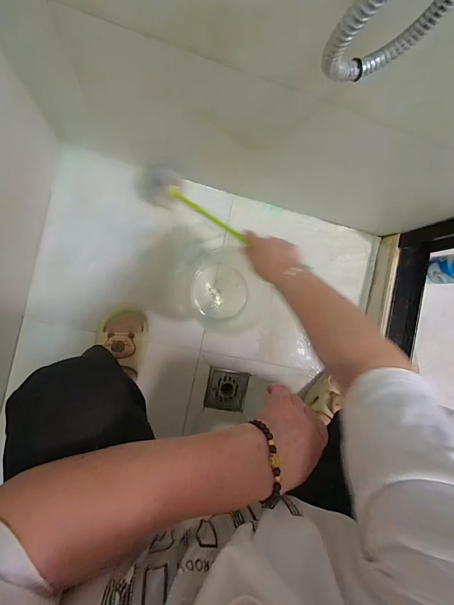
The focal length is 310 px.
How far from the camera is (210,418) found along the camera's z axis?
2.448 feet

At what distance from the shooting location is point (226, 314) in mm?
757

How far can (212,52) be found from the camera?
36.2cm

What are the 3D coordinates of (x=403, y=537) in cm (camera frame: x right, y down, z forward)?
(10.7, 14.3, 18.7)

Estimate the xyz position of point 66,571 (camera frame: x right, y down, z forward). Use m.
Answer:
(-0.108, 0.182, 0.206)

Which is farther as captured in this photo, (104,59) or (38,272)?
(38,272)

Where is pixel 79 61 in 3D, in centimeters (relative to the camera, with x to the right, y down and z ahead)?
(-21.4, -34.7, 44.2)

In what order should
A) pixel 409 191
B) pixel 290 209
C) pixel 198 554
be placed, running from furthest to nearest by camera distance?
pixel 290 209
pixel 409 191
pixel 198 554

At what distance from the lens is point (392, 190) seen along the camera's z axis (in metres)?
0.658

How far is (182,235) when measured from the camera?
718mm

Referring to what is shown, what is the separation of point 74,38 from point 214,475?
0.555 m

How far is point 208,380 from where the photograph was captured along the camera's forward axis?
0.753m

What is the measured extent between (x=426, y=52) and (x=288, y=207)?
0.395m

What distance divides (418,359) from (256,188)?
628 millimetres

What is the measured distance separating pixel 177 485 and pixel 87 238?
60.1 centimetres

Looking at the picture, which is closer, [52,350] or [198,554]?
[198,554]

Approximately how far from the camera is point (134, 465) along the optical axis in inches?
9.06

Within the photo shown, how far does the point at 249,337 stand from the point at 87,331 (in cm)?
38.0

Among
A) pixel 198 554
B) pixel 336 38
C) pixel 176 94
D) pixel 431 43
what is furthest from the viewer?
pixel 176 94

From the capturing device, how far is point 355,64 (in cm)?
25.8

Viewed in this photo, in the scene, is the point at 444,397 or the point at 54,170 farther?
the point at 444,397

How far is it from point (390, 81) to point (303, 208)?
336 mm

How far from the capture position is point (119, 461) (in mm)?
234
